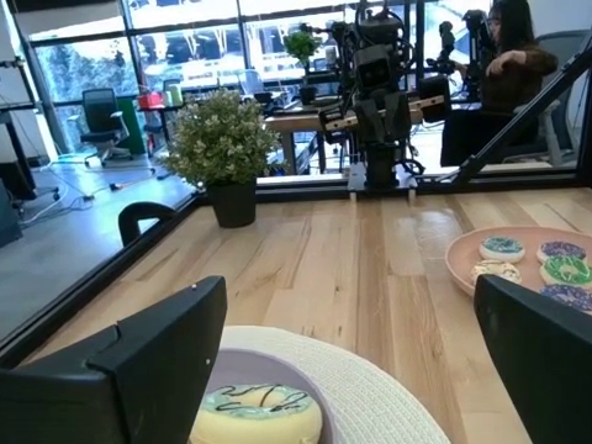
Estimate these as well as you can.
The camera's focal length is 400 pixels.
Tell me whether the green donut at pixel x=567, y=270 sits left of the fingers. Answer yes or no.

no

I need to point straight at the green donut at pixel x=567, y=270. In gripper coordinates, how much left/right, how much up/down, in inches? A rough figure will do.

right 10 inches; down 5 inches

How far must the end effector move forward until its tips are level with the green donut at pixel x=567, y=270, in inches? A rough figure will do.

10 inches

